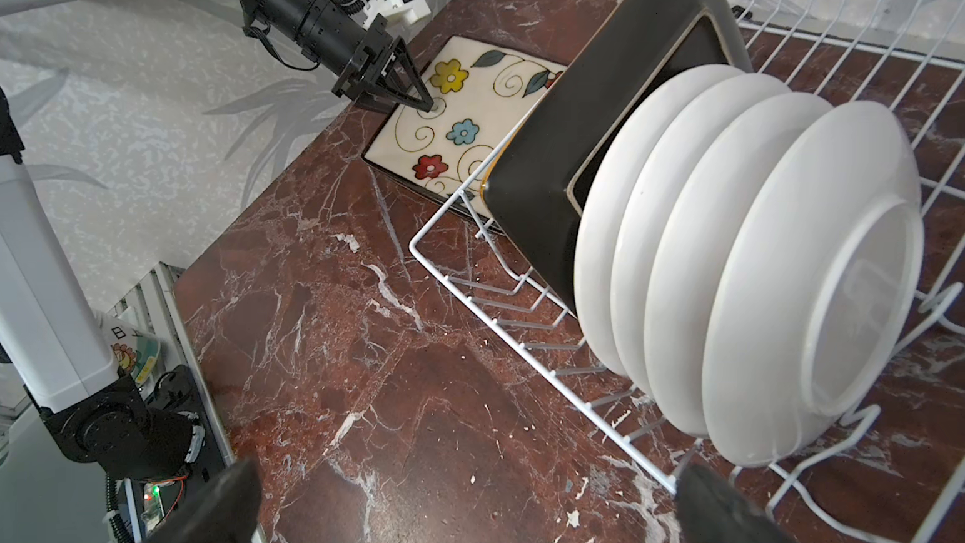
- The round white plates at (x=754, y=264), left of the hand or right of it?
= right
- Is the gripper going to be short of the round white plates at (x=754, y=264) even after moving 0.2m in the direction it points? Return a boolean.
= False
